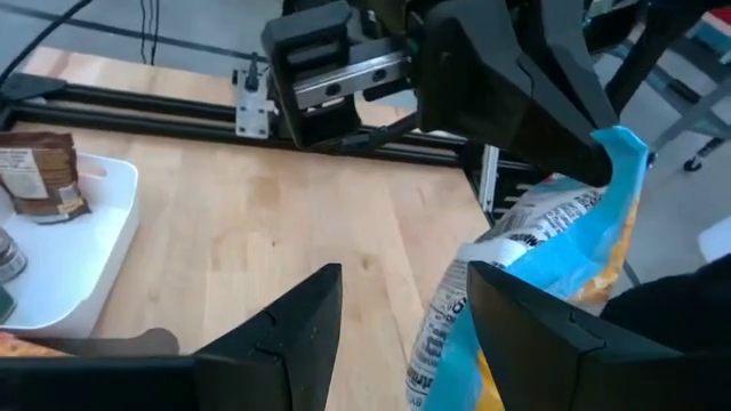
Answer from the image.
Please report the distance between the fingertips and the brown pouch at x=39, y=175. Round it. Spell it out. -> Forty-four centimetres
